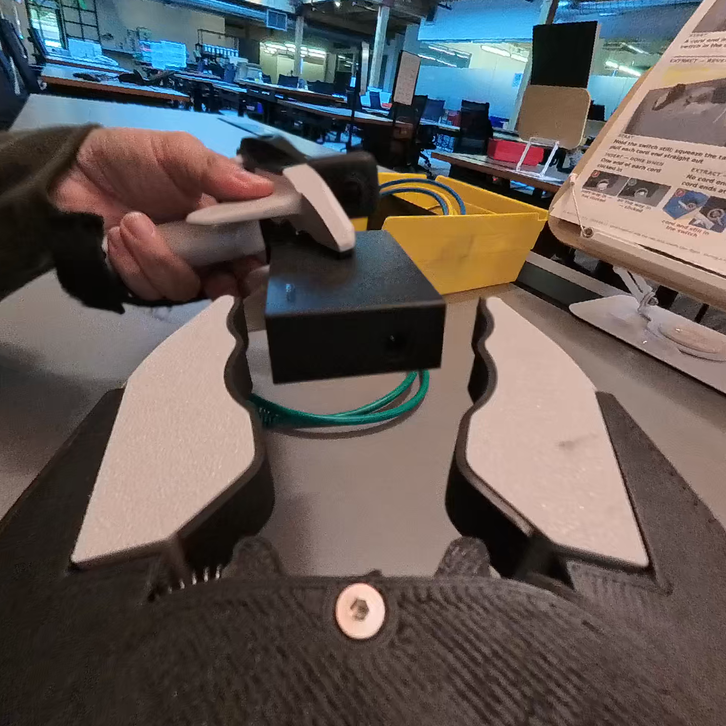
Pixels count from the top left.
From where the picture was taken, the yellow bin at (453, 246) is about 45 cm away.
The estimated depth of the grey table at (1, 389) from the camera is 26 cm.
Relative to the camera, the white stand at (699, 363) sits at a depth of 44 cm.
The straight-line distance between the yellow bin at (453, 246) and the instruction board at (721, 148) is 26 cm.
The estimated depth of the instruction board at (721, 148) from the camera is 37 cm.
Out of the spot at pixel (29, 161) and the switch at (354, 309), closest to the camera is the switch at (354, 309).
